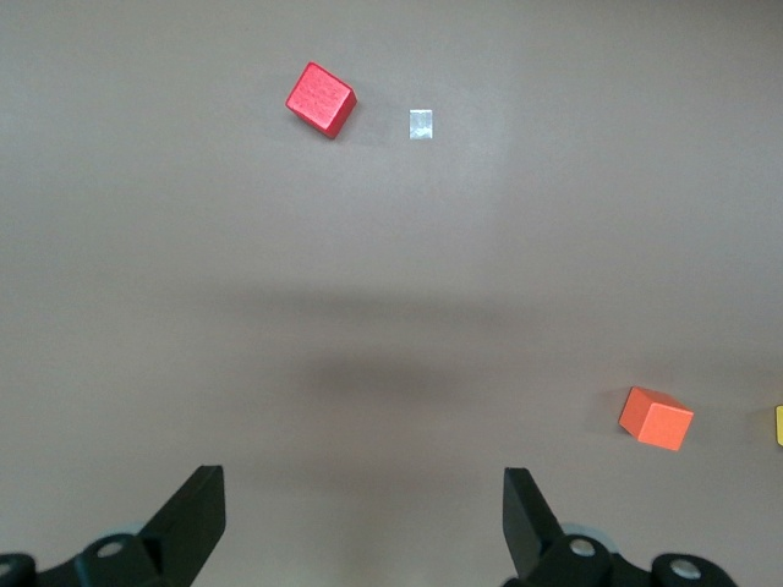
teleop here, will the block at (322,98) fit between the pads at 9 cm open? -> yes
